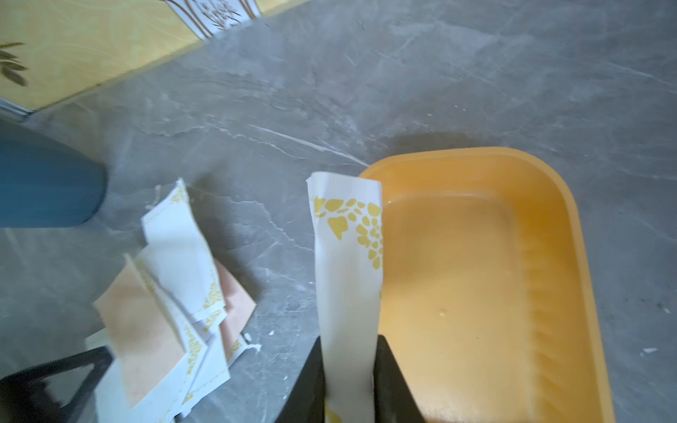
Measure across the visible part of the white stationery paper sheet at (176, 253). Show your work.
True size ≈ 15.0 cm
Opposite edges: (157, 205), (202, 319)
Size in the image = √((202 - 157)² + (319 - 205)²) = 123 px
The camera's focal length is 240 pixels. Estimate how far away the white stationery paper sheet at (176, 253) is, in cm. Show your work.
Depth = focal length · true size / size in the image = 240 · 15.0 / 123 = 29.3 cm
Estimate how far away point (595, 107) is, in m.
0.235
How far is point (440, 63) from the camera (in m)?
0.286
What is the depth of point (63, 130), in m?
0.439
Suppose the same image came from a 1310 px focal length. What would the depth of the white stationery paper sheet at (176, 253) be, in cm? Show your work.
Depth = focal length · true size / size in the image = 1310 · 15.0 / 123 = 159.8 cm
